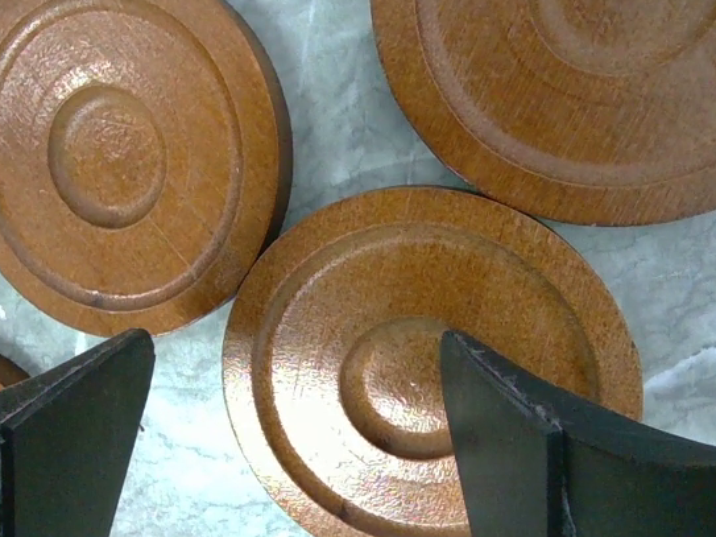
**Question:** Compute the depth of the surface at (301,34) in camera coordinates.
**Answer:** 151 millimetres

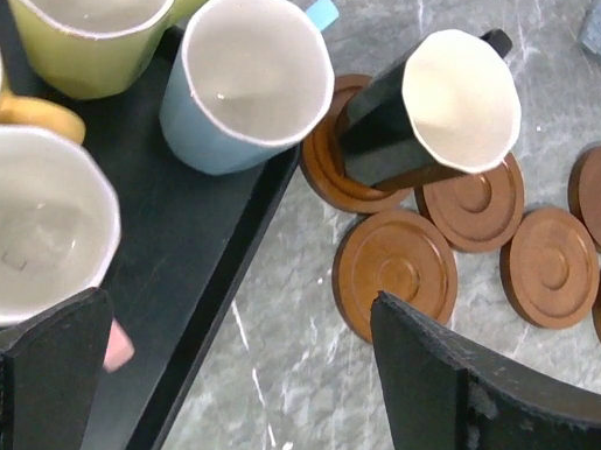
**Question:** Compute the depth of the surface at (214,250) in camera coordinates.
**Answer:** 347 millimetres

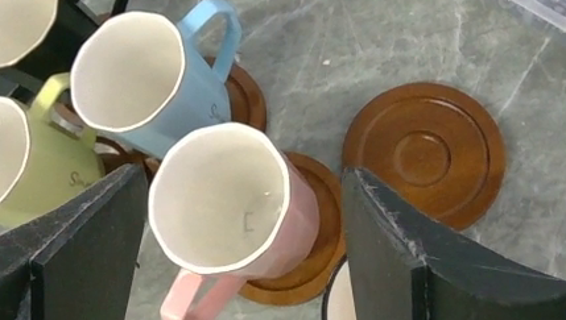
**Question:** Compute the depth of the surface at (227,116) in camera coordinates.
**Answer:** 420 millimetres

